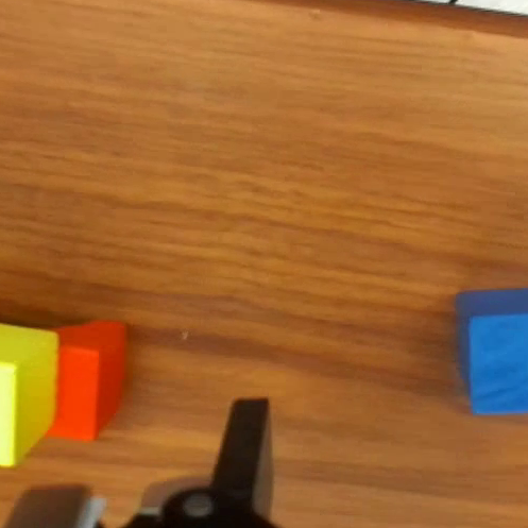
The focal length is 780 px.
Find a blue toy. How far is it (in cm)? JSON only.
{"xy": [522, 361], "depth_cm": 22.6}
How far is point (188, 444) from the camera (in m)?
0.271
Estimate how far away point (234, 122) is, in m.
0.237
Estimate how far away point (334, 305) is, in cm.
25.4
